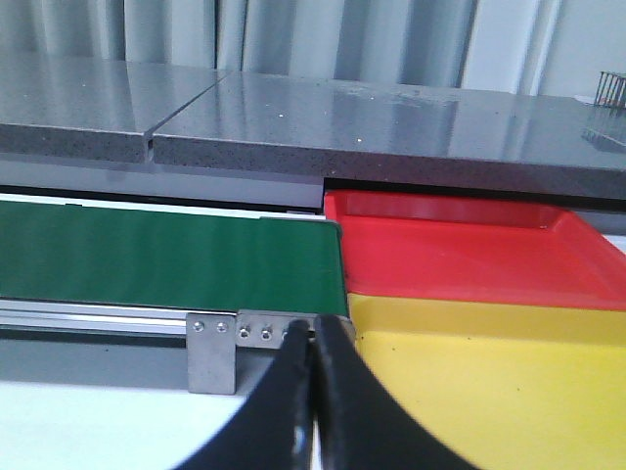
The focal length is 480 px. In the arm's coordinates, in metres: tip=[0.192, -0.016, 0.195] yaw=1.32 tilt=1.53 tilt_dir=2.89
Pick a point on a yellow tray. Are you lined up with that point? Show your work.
Yellow tray: pixel (509, 382)
Where the gripper would land if lowered vertically: below the image
Error right in the image ≈ 0.155 m
Error up in the image ≈ 0.205 m
Image right, in the arm's axes = (cos(yaw), sin(yaw)) = (cos(1.32), sin(1.32)) = (0.248, 0.969)
Image up, in the arm's axes = (-sin(yaw), cos(yaw)) = (-0.969, 0.248)
Move = error right × image right + error up × image up = 0.155 × (0.248, 0.969) + 0.205 × (-0.969, 0.248) = (-0.160, 0.201) m
Goal = tip + move = (0.192, -0.016) + (-0.160, 0.201) = (0.032, 0.185) m
Length of the move = √((-0.160)² + 0.201²) = 0.257 m
Lined up (within 0.02 m)? 0.257 ≥ 0.02, so no
